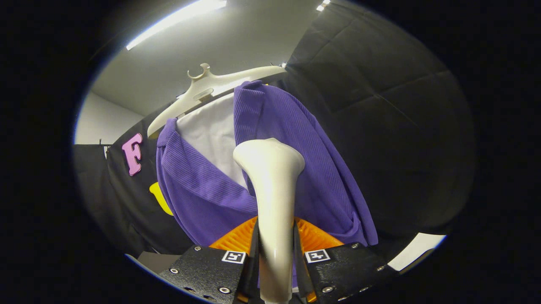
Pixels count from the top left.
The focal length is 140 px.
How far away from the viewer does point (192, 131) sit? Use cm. I'd estimate 21.9 centimeters.
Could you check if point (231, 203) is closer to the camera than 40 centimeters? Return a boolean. True
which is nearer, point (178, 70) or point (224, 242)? Point (224, 242), it seems.
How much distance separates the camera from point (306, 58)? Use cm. About 65.7 centimeters.
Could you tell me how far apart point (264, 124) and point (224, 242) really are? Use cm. That's roughly 18.2 centimeters.
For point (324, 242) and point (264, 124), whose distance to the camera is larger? Point (264, 124) is the more distant one.
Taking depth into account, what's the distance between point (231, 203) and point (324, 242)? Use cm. 14.2 centimeters
